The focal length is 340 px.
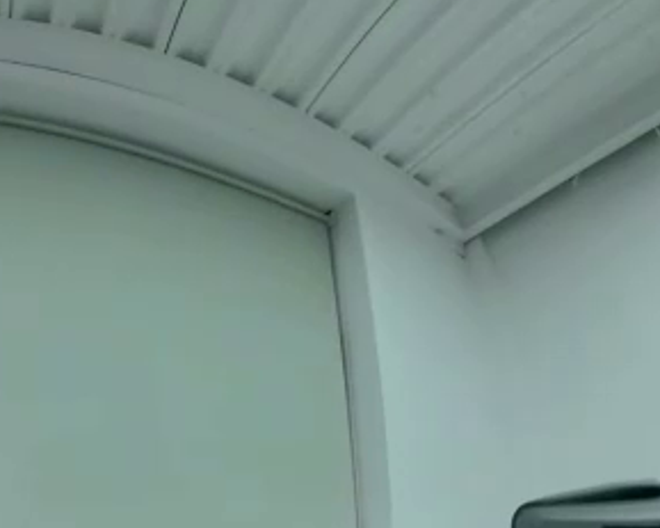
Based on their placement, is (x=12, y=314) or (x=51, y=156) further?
(x=51, y=156)

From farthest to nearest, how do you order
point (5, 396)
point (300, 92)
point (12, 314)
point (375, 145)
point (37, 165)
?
point (375, 145) > point (300, 92) > point (37, 165) > point (12, 314) > point (5, 396)

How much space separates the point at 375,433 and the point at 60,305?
1.16m

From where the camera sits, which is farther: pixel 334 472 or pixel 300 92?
pixel 300 92

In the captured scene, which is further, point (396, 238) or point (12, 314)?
point (396, 238)

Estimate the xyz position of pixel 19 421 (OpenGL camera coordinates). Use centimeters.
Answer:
(-83.1, -37.4, -61.2)

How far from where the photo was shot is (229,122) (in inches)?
54.19

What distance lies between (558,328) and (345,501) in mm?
1434

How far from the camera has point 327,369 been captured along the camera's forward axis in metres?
1.31

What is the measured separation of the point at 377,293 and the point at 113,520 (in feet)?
4.20

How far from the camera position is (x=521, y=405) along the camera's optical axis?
1668 millimetres

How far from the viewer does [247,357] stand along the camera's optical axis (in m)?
1.13

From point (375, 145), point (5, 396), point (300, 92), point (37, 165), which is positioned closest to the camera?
point (5, 396)

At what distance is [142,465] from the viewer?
2.444ft

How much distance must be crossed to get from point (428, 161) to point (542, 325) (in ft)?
3.57

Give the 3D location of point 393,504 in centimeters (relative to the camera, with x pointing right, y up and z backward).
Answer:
(25.4, -79.0, -98.0)

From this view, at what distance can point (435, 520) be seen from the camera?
3.424 ft

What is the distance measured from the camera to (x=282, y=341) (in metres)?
1.25

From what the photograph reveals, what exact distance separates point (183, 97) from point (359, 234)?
3.076 ft

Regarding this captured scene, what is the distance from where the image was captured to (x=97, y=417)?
74.5cm

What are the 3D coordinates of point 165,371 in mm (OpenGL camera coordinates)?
(-507, -316, -936)

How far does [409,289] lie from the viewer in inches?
64.76

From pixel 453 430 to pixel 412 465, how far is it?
1.046 ft
